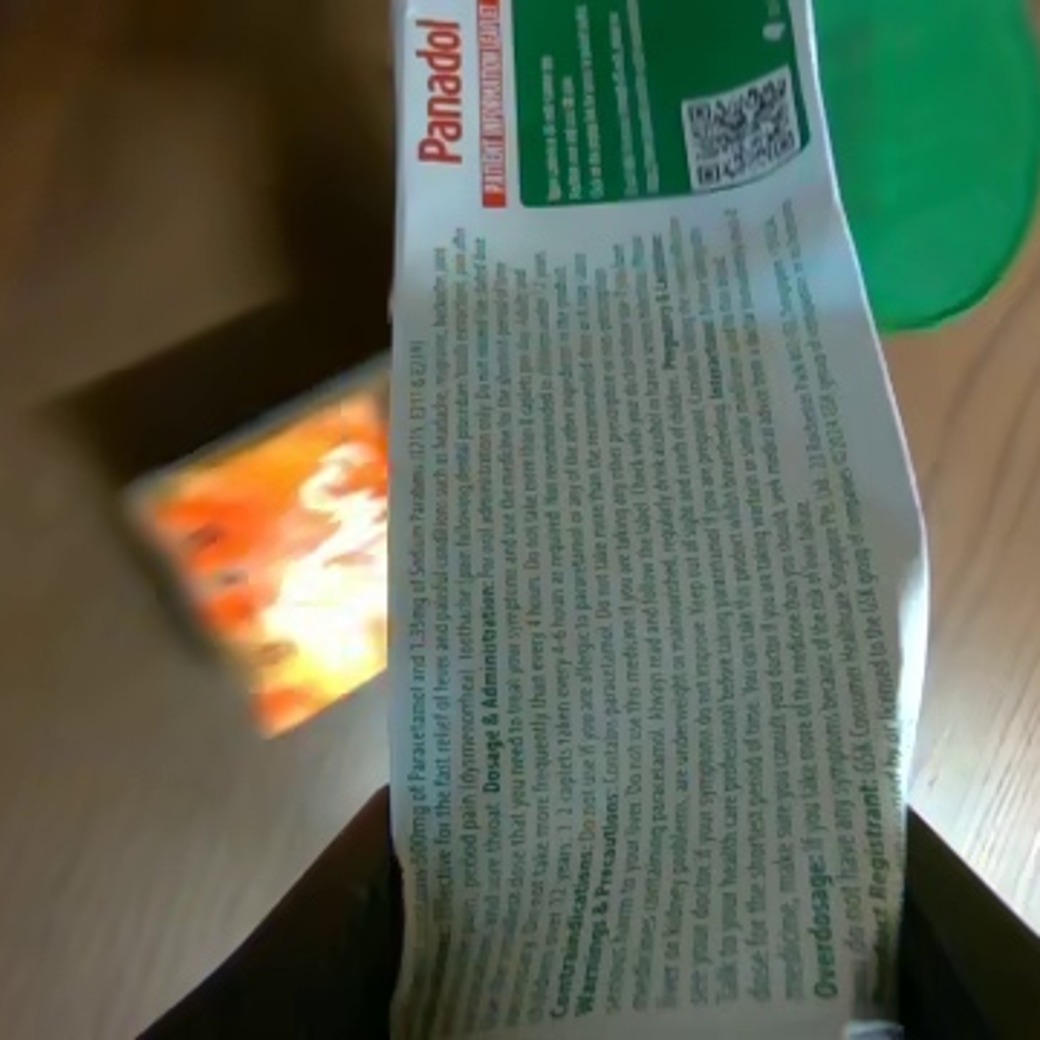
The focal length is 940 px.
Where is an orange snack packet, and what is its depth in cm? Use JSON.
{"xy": [273, 564], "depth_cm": 17.7}
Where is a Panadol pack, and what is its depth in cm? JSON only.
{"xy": [645, 576], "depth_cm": 8.4}
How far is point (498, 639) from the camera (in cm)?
8.3
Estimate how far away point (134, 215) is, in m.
0.18
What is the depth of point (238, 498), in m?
0.17
